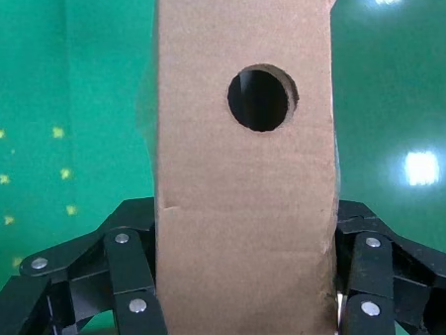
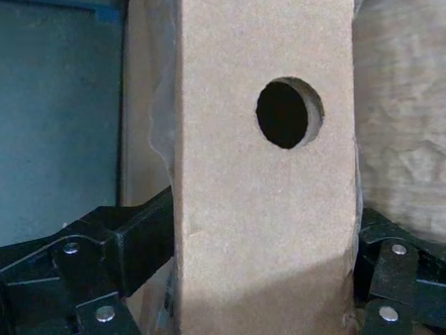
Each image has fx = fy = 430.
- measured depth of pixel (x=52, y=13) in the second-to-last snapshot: 23.2 in
